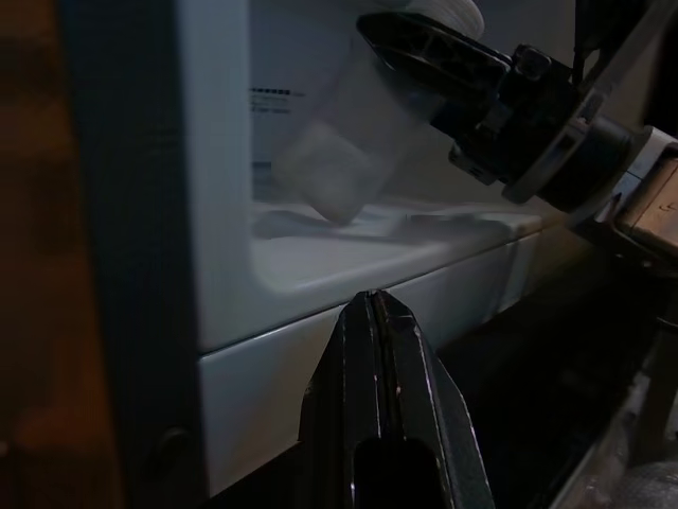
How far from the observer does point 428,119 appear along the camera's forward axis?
0.674 ft

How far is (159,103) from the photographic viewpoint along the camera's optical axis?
0.074 metres

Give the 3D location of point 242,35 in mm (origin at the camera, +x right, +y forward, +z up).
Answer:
(-20, 81, 43)

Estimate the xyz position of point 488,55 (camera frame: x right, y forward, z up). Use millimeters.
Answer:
(61, 178, 85)

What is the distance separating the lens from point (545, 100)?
0.180 meters

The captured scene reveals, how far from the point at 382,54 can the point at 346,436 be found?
0.172 meters

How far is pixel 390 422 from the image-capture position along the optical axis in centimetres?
6.4

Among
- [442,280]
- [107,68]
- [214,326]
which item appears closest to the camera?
[107,68]

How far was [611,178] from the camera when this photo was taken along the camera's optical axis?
191mm

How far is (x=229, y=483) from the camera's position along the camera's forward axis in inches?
4.34

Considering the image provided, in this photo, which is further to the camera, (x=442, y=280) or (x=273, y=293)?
(x=442, y=280)

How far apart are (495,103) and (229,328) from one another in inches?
5.93

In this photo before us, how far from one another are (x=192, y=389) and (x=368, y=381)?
0.045m

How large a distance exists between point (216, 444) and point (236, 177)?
65 millimetres

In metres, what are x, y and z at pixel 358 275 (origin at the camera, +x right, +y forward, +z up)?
(0.005, 0.131, -0.006)

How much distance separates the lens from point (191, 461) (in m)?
0.098

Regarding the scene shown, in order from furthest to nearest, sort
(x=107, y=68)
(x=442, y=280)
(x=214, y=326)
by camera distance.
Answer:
1. (x=442, y=280)
2. (x=214, y=326)
3. (x=107, y=68)

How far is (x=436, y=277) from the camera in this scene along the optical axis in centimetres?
17.7

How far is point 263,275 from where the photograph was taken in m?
0.103

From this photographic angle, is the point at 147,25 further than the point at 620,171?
No

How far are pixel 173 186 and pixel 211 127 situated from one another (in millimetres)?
14

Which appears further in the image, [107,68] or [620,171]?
[620,171]

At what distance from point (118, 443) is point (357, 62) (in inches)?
7.12
